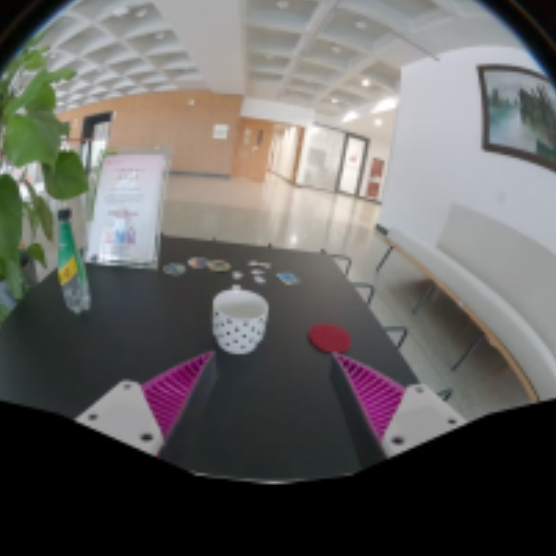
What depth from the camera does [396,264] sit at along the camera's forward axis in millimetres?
2275

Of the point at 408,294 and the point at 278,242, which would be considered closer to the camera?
the point at 408,294

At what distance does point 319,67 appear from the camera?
12.092ft

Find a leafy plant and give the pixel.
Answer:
(6, 164)

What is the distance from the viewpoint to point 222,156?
21.748 ft

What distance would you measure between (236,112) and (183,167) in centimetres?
239.4

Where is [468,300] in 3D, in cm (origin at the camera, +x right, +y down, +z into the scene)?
(96.2, 12.8, 92.5)

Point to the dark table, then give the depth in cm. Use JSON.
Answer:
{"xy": [131, 330], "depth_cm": 37.3}

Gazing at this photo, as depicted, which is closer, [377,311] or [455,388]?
[455,388]

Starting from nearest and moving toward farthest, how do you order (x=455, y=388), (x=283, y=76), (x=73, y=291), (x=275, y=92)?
1. (x=73, y=291)
2. (x=455, y=388)
3. (x=283, y=76)
4. (x=275, y=92)

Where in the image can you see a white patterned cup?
(239, 319)

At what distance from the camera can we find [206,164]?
21.835 ft

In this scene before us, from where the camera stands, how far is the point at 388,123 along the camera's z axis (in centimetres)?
521.1

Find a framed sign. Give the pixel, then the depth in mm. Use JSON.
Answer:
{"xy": [128, 208], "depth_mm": 543}

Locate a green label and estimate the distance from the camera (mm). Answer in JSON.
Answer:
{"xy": [70, 261], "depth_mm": 315}

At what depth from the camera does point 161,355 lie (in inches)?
13.62

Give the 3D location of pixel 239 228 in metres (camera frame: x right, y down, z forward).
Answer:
(-0.411, -0.527, 2.516)

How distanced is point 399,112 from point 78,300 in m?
4.178

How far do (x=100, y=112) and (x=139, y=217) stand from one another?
8.965 meters

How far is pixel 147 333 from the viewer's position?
1.251 ft

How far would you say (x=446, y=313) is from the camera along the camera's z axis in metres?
1.468

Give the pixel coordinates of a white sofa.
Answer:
(490, 275)

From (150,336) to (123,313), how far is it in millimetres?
91
